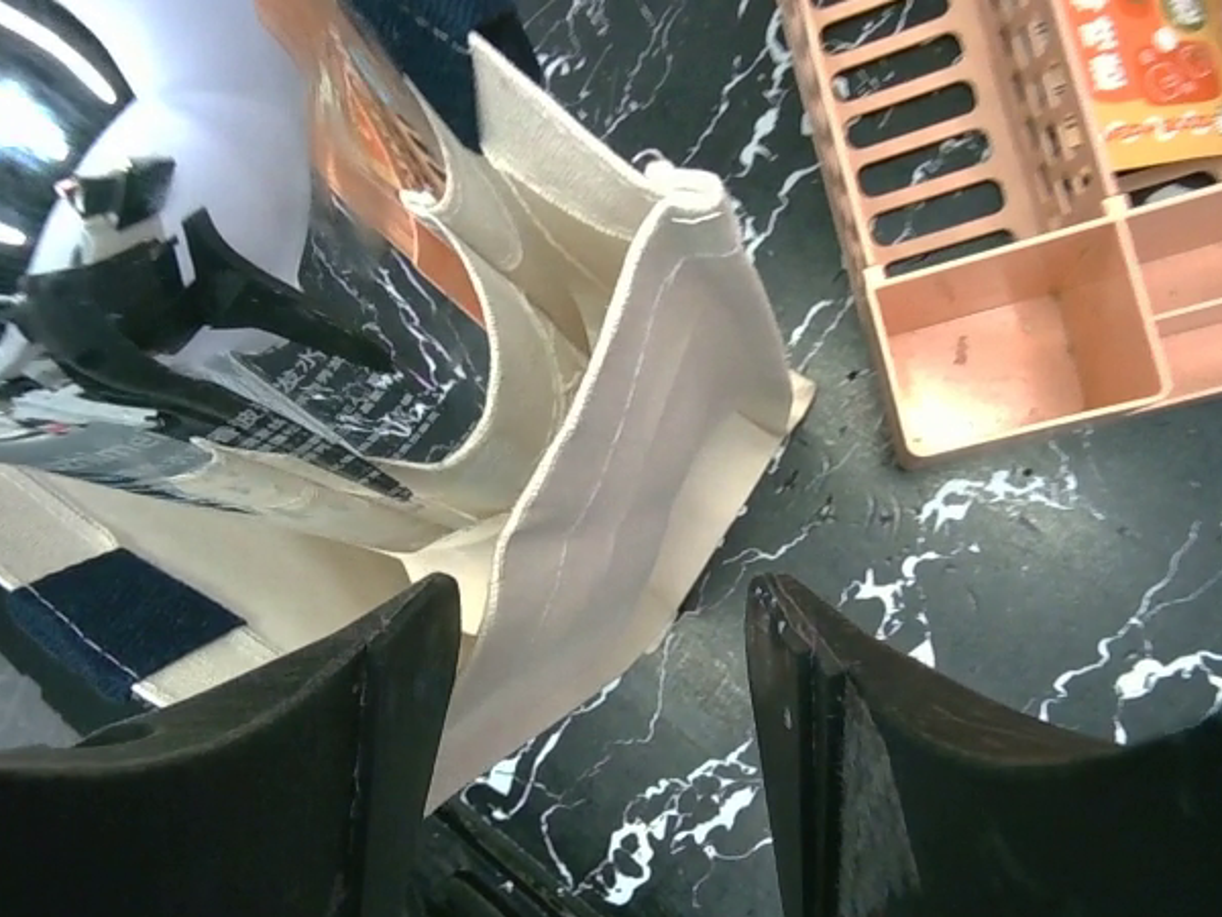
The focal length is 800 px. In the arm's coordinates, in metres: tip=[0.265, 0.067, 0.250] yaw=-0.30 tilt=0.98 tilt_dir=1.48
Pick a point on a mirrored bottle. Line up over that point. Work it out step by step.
Mirrored bottle: at (178, 265)
Going straight down, the gripper lands at: (761, 564)
Error right in the image ≈ -0.022 m
Error up in the image ≈ 0.036 m
Image right, in the arm's axes = (cos(yaw), sin(yaw)) = (cos(-0.30), sin(-0.30)) = (0.955, -0.296)
Image up, in the arm's axes = (-sin(yaw), cos(yaw)) = (0.296, 0.955)
Move = error right · image right + error up · image up = -0.022 · (0.955, -0.296) + 0.036 · (0.296, 0.955) = (-0.010, 0.041) m
Target = tip + move = (0.265, 0.067) + (-0.010, 0.041) = (0.255, 0.108) m
Length of the move = √((-0.010)² + 0.041²) = 0.042 m
Lined up before the move (within 0.02 m)? 0.042 ≥ 0.02, so no
